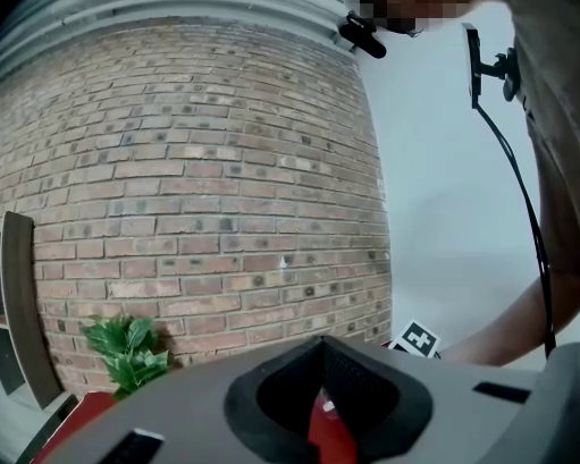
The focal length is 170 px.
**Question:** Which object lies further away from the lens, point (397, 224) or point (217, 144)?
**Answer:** point (397, 224)

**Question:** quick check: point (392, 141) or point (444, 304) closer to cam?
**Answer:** point (444, 304)

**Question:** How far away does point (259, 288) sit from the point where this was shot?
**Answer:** approx. 52.4 centimetres

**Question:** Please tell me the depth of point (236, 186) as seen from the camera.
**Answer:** approx. 54.9 centimetres

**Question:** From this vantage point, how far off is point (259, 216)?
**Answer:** approx. 56.2 centimetres

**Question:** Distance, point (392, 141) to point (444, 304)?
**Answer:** approx. 81.5 centimetres

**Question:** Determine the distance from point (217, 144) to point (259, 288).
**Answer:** approx. 49.7 centimetres

